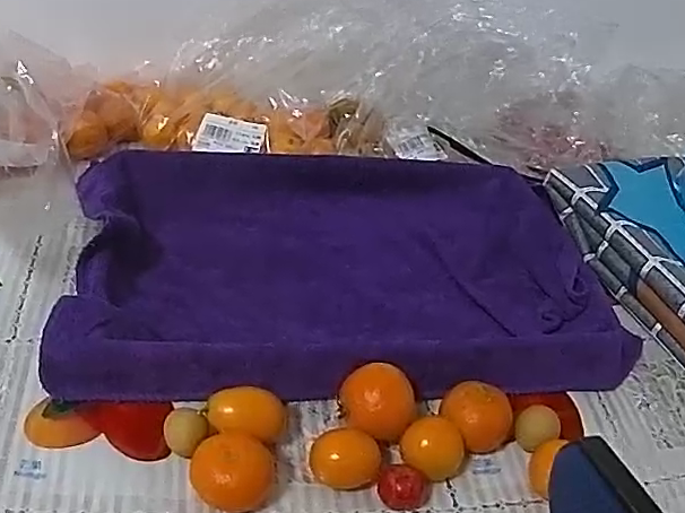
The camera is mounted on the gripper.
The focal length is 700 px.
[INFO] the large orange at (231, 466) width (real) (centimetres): 4
